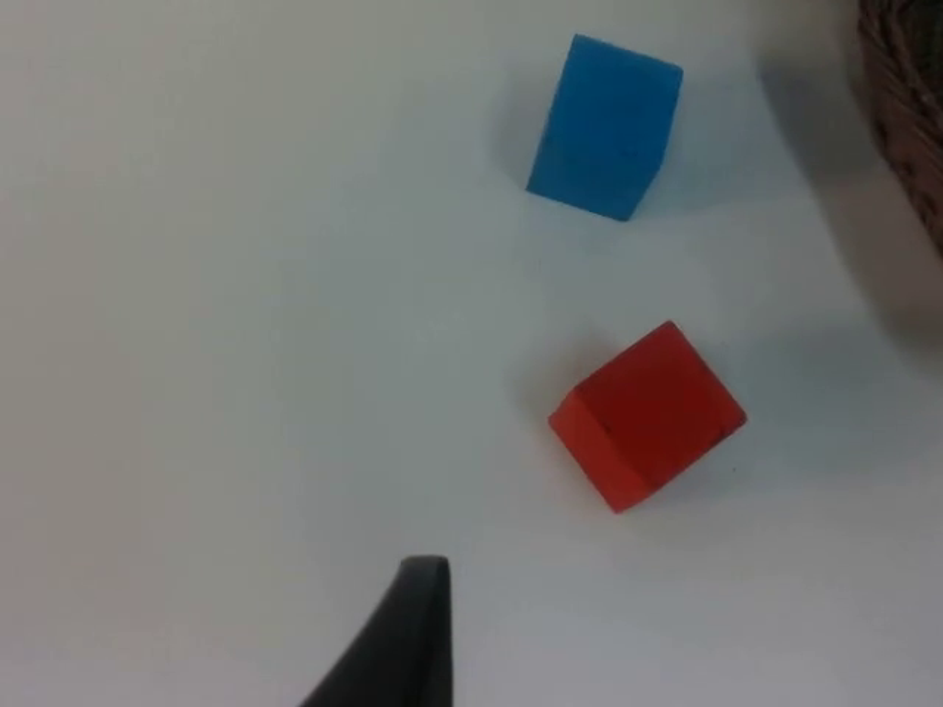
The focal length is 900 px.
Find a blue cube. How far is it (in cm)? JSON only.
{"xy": [604, 143], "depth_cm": 37.1}
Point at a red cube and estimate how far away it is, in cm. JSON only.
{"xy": [653, 411], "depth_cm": 33.3}
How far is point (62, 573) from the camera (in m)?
0.34
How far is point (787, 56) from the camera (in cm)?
45.6
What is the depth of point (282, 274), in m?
0.39
